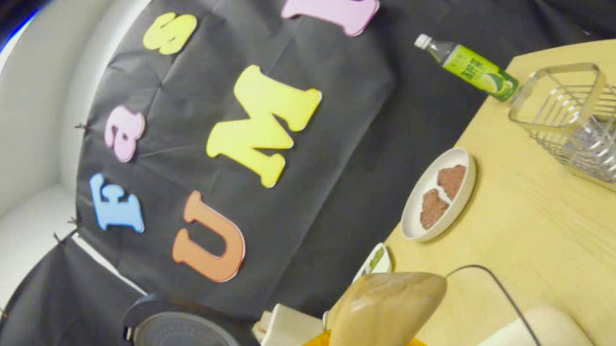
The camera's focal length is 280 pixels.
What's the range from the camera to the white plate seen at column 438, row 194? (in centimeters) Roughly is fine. 50 cm
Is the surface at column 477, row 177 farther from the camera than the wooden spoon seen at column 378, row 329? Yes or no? yes
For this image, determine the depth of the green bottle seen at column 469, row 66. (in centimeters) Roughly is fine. 37 cm
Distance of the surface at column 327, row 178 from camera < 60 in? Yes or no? yes
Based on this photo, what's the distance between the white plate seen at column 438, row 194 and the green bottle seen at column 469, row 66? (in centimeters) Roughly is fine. 29 cm
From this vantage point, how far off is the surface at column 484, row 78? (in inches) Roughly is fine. 15 in
